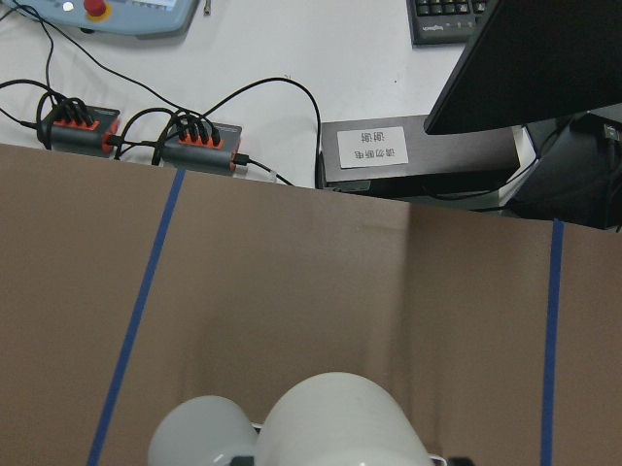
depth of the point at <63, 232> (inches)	18.7
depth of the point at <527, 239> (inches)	18.1
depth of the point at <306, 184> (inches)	23.4
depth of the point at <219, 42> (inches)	26.6
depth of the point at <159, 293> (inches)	17.8
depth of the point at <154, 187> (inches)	19.2
